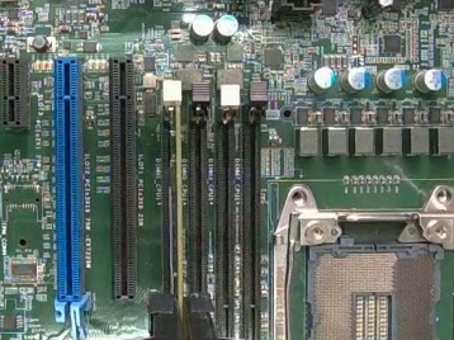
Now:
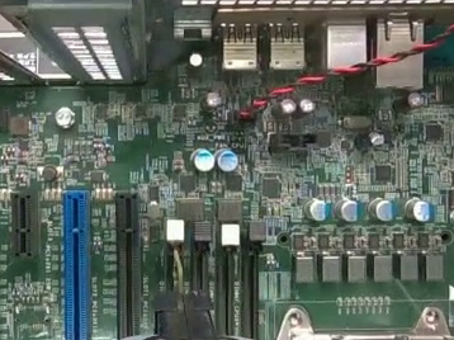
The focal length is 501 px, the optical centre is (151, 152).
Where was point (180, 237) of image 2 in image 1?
[178, 99]
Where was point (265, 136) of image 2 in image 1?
[267, 4]
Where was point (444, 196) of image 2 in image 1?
out of view
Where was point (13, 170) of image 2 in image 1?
[2, 41]
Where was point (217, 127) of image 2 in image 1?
out of view
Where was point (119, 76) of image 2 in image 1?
out of view
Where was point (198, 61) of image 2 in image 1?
out of view
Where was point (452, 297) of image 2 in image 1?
out of view
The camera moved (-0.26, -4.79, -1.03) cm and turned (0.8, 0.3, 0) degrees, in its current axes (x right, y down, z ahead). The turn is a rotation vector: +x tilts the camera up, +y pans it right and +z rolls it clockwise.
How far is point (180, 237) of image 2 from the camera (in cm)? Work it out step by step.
Match in image 1: (178, 99)
Lens distortion: small
With the camera's turn undone = (178, 99) rotated by (-0.8, -0.3, 0) degrees = (175, 106)
Parallax in y = 106 - 237 = -131 px
Pixels from centre = 106 - 152 = -46 px
Depth = (focal length * move down - pixels from centre * move ahead) / parallax = (501 * (-4.79) - (-46) * (-1.03)) / (-131) = (-2399.79 - 47.38) / (-131) = -2447.17 / (-131) = 18.7 cm
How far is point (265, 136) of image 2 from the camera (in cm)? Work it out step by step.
Match in image 1: (267, 4)
Lens distortion: small
With the camera's turn undone = (267, 4) rotated by (-0.8, -0.3, 0) degrees = (264, 12)
Parallax in y = 12 - 136 = -124 px
Pixels from centre = 12 - 152 = -140 px
Depth = (focal length * move down - pixels from centre * move ahead) / parallax = (501 * (-4.79) - (-140) * (-1.03)) / (-124) = (-2399.79 - 144.2) / (-124) = -2543.99 / (-124) = 20.5 cm
